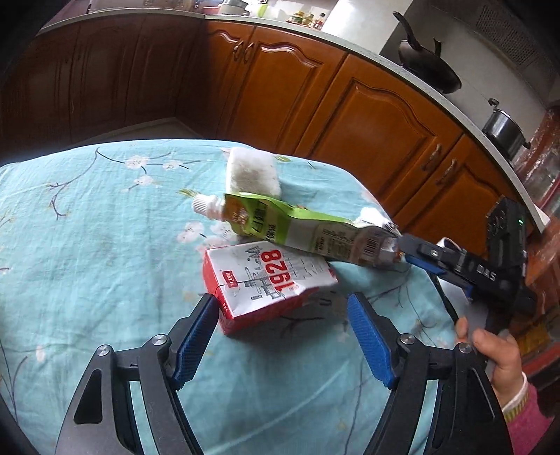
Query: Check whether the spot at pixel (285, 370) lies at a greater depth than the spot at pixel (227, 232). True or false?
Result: False
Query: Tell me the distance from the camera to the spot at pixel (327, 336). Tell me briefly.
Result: Looks like 15.7 centimetres.
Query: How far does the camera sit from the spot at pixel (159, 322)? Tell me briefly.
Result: Approximately 12.0 centimetres.
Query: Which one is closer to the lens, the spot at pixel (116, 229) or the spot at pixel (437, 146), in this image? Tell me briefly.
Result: The spot at pixel (116, 229).
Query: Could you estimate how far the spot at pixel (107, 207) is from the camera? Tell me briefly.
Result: That's 15.1 centimetres.
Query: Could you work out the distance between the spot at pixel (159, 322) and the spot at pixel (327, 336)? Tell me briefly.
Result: Close to 12.5 centimetres.
